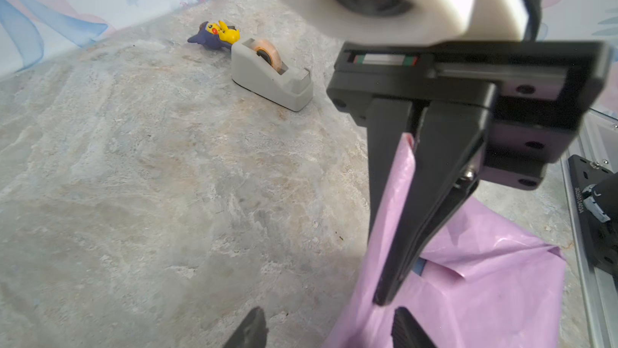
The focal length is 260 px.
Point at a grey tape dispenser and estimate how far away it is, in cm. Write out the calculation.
Pixel: (268, 73)
Edges: (231, 52), (312, 91)
Size in pixels = sqrt((312 - 231)^2 + (91 - 52)^2) = 90 px
Real size: about 12.3 cm
Distance from the camera = focal length * real size / size in pixels = 260 * 12.3 / 90 = 35.5 cm
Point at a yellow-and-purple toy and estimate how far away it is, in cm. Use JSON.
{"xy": [217, 34], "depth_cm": 39.8}
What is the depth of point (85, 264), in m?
0.216
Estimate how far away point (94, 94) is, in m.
0.321
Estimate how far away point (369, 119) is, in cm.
11.1
